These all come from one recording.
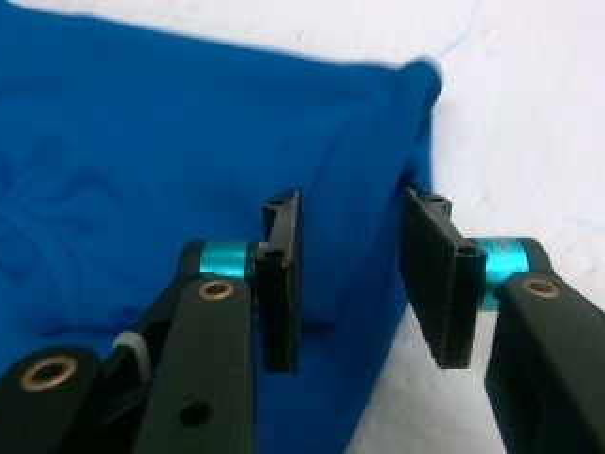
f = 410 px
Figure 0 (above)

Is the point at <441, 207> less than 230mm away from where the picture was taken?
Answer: yes
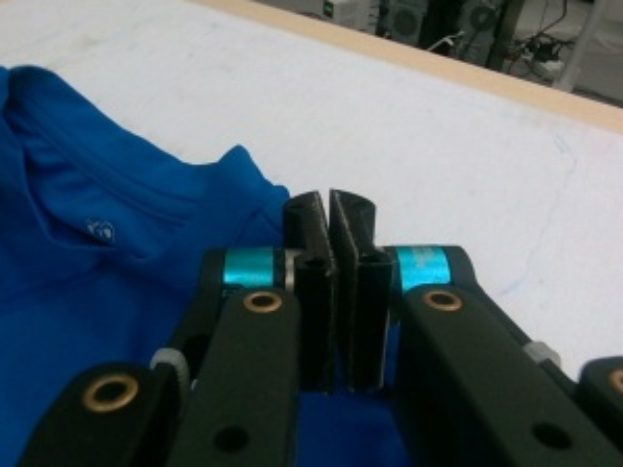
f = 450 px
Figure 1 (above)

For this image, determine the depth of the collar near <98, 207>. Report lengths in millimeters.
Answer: 165mm or so.
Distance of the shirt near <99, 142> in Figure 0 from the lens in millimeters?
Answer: Maybe 177mm.
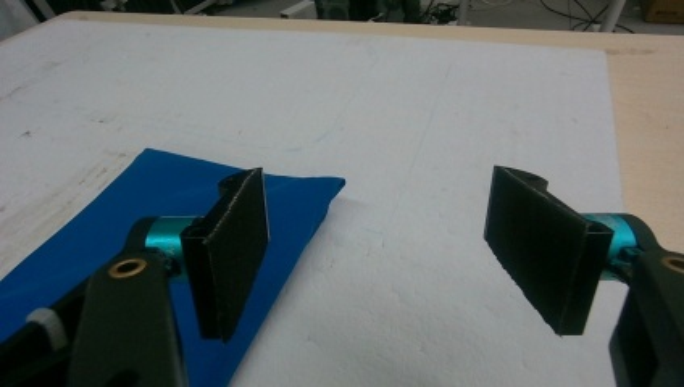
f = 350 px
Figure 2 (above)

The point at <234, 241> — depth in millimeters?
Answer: 81mm.
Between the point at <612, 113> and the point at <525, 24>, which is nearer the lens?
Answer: The point at <612, 113>, it seems.
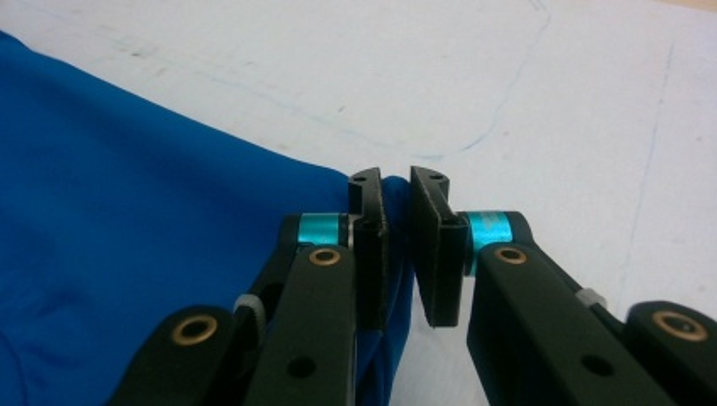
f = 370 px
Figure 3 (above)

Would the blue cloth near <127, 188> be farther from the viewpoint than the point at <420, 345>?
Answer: yes
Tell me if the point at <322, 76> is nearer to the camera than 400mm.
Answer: yes
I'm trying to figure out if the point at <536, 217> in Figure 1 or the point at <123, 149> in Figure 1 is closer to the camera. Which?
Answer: That's the point at <123, 149> in Figure 1.
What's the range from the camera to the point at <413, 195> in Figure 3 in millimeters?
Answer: Depth: 110mm.
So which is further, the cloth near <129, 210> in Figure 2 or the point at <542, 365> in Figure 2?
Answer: My answer is the cloth near <129, 210> in Figure 2.
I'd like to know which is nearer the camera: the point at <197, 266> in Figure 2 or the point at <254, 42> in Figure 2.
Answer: It looks like the point at <197, 266> in Figure 2 is nearer.
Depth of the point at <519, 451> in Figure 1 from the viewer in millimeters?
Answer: Depth: 47mm.
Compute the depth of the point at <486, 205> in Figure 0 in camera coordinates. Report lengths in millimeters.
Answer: About 136mm.
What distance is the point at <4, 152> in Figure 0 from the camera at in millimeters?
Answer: Approximately 183mm.
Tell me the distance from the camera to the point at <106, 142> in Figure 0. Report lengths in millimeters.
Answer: It's about 176mm away.
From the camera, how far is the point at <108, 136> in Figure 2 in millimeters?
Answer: Approximately 317mm.
